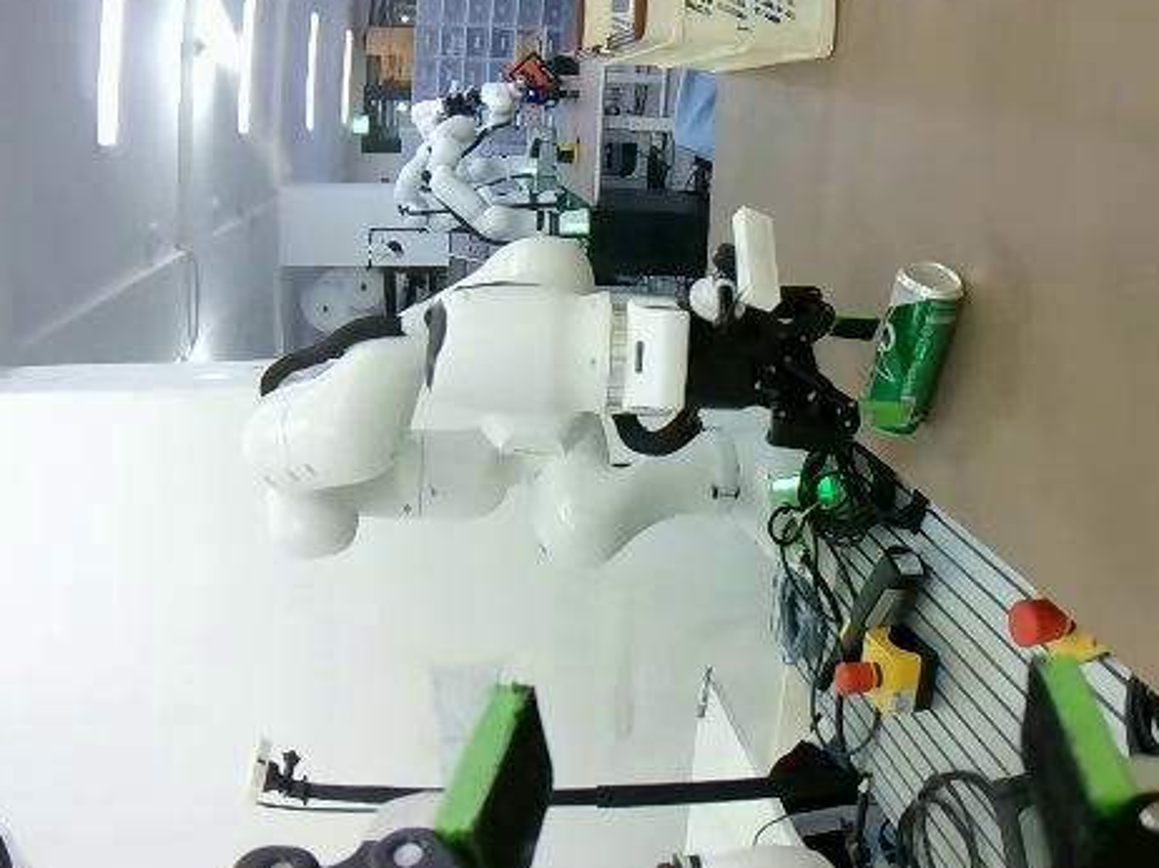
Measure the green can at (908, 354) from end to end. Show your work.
Actual size ≈ 14.1 cm
Edge pixels: (884, 431), (938, 263)
Size in pixels = √((938 − 884)² + (431 − 263)²) = 176 px
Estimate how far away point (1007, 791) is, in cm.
75.4
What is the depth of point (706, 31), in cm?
82.8
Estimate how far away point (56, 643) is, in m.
1.783
